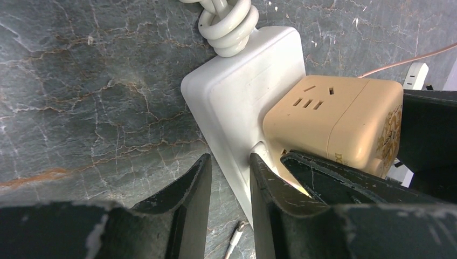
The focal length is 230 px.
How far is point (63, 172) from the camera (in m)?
0.111
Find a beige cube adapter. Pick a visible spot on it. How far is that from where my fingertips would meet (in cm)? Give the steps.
Where the fingertips would meet: pixel (229, 159), depth ≈ 14.9 cm
Beige cube adapter: pixel (333, 120), depth ≈ 11.3 cm
Forward = object depth - fingertip depth = 11.3 - 14.9 = -3.6 cm
Right of the fingertips ≈ 5.1 cm
Down from the fingertips ≈ -2.4 cm
Straight-line distance = sqrt(forward^2 + right^2 + down^2) = sqrt((-3.6)^2 + 5.1^2 + (-2.4)^2) = 6.7 cm
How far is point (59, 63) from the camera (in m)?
0.098
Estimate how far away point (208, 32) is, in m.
0.120
